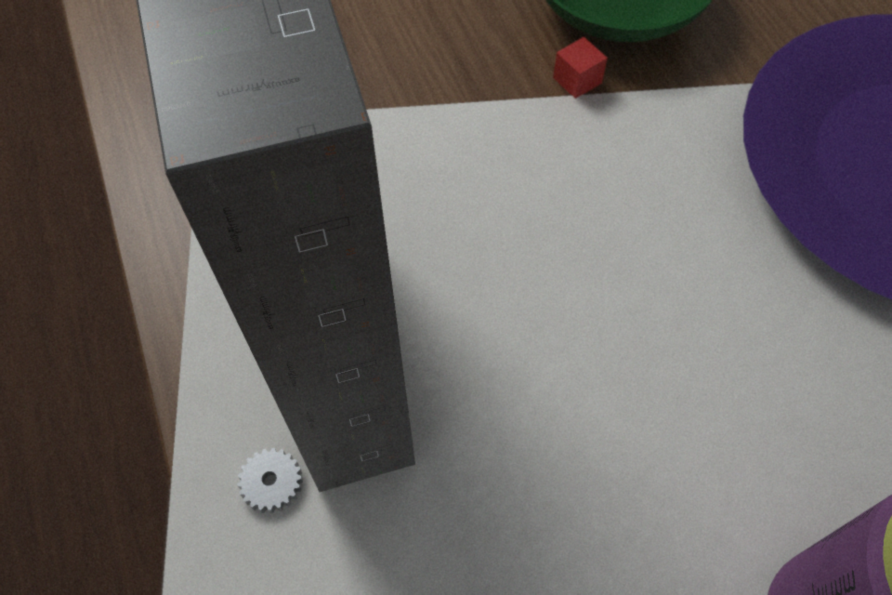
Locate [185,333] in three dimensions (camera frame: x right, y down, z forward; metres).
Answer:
(-0.161, 0.022, 0.525)

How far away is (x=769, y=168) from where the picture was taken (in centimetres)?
56.3

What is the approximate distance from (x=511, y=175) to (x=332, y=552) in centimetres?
27.4

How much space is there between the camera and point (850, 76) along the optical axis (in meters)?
0.613

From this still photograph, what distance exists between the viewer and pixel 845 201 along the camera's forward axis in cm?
56.4

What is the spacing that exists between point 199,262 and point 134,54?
7.90 inches

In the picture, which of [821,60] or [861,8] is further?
[861,8]

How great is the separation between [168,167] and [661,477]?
1.140 feet

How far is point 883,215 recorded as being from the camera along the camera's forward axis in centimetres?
55.8

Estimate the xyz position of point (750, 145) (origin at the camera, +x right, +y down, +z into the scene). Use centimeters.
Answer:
(20.3, -10.1, 56.8)

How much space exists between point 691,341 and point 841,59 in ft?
0.850

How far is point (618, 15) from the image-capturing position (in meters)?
0.652

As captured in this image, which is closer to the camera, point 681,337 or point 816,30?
point 681,337

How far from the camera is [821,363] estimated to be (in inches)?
20.12

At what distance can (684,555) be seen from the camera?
457 mm

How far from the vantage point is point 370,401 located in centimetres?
38.8

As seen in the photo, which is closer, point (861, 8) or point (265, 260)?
point (265, 260)

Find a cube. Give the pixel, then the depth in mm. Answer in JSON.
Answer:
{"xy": [579, 67], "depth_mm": 596}
